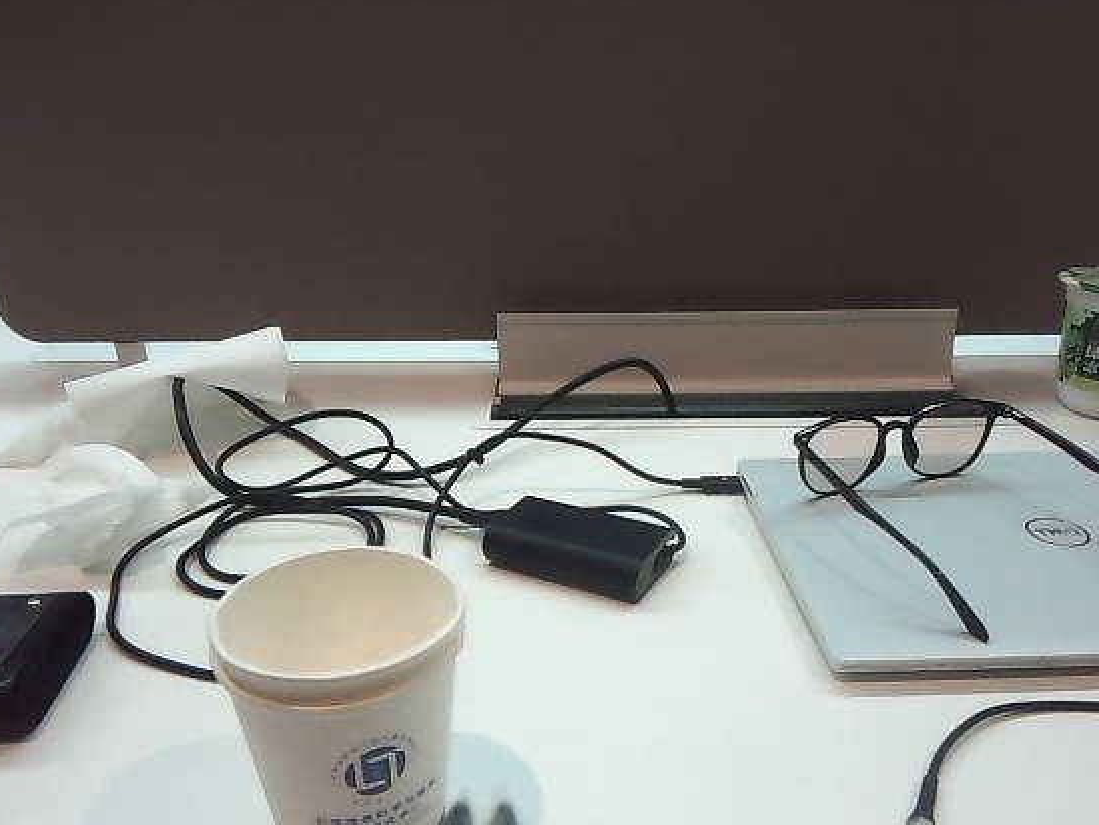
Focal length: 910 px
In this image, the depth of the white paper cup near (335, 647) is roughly 0.309 m.
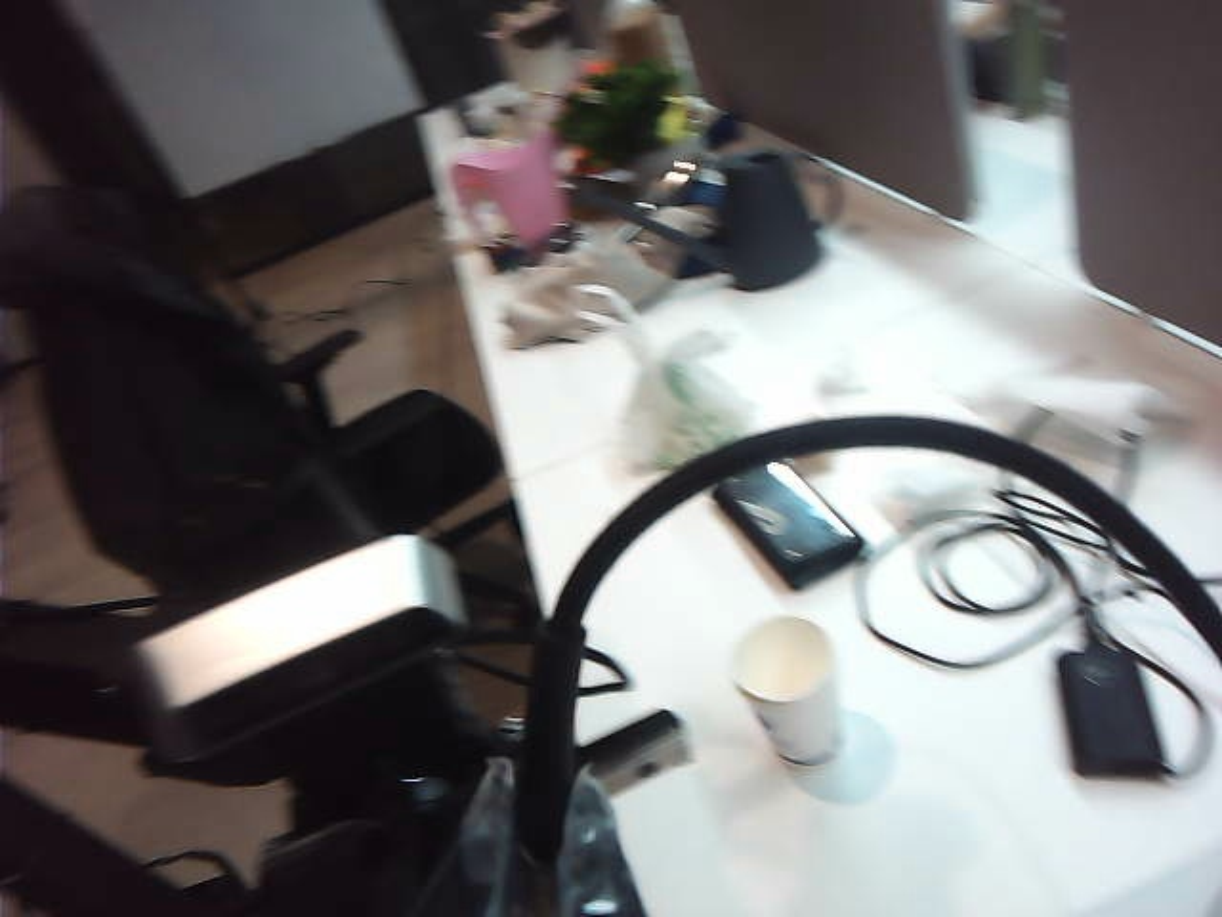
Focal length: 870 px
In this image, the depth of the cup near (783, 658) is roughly 0.620 m.
